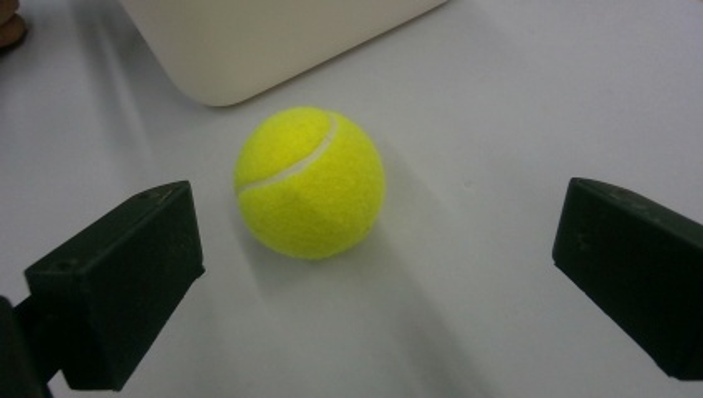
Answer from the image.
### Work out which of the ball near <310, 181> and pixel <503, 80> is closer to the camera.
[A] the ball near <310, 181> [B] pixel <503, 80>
[A]

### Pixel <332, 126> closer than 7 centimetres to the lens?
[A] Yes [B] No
[B]

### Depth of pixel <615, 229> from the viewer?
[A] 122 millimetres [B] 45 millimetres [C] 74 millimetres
[C]

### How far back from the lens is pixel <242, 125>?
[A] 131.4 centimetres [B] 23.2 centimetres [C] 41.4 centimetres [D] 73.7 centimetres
[B]

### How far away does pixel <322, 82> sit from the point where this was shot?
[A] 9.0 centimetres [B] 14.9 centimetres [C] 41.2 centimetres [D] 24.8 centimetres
[D]

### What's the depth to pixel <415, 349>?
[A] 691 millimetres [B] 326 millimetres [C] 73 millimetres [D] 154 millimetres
[D]

